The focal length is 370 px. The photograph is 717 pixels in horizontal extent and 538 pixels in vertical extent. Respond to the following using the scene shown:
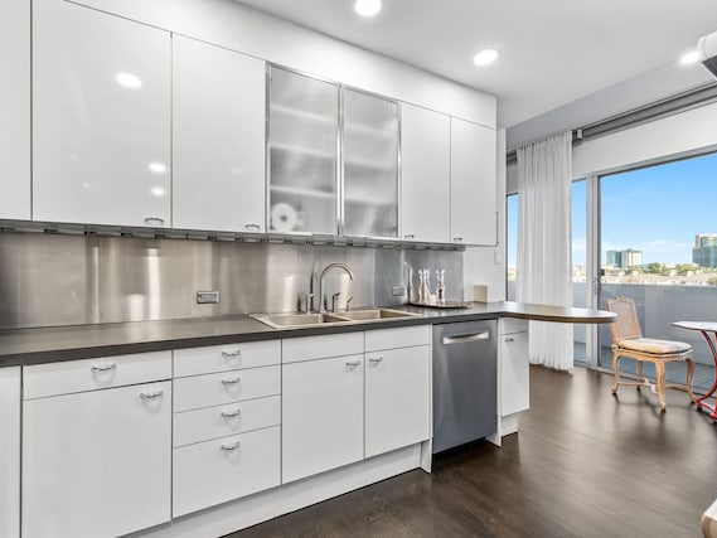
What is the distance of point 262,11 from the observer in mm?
2103

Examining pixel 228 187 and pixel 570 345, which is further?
pixel 570 345

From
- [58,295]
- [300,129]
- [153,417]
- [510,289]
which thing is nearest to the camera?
[153,417]

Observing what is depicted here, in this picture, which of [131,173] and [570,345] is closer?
[131,173]

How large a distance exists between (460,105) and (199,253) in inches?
88.2

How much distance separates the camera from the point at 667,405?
3.41 m

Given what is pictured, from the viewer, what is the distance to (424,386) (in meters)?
2.29

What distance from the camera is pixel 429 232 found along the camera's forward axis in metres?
2.78

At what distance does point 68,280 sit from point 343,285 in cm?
160

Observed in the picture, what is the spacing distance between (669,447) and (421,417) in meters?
1.78

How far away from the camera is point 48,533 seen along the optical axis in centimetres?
132

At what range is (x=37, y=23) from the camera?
1554mm

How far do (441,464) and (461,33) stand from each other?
2.71 metres

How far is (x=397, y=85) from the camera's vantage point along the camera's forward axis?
8.63ft

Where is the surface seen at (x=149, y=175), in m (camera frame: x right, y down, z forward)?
(-1.03, -0.46, 1.80)

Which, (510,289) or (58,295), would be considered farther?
(510,289)

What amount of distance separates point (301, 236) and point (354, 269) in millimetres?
605

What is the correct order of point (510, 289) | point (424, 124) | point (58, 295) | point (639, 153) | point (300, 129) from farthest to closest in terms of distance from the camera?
point (510, 289)
point (639, 153)
point (424, 124)
point (300, 129)
point (58, 295)

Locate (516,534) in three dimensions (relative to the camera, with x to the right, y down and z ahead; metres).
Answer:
(0.72, 1.23, 1.76)

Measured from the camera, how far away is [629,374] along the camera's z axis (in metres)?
4.24

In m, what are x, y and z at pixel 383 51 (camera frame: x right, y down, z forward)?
(0.17, -1.47, 2.53)

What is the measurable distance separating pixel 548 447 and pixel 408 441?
1086 millimetres

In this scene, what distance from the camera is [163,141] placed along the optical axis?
1833 mm
